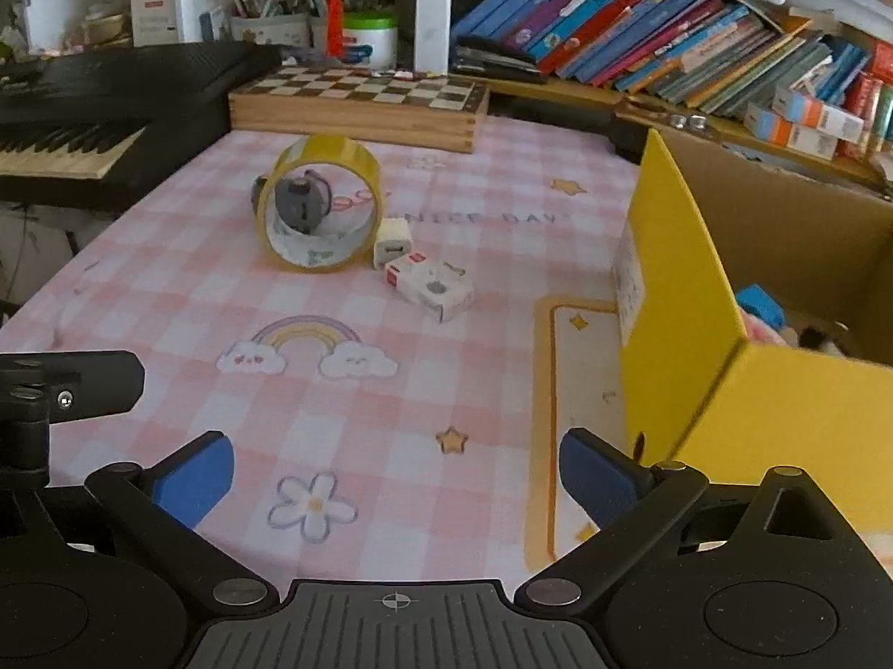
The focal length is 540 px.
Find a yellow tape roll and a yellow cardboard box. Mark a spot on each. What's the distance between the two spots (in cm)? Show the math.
Yellow tape roll: pixel (303, 253), depth: about 37.0 cm
Yellow cardboard box: pixel (856, 401), depth: about 14.6 cm
Offset in the image plane: about 25.2 cm
Depth offset = 37.0 - 14.6 = 22.4 cm
Distance = sqrt(offset in the image plane^2 + depth offset^2) = sqrt(25.2^2 + 22.4^2) = 33.7 cm
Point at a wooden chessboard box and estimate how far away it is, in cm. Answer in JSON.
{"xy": [422, 111], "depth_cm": 51.7}
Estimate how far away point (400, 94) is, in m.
0.54
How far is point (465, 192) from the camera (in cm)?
46.4
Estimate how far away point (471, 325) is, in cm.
32.5
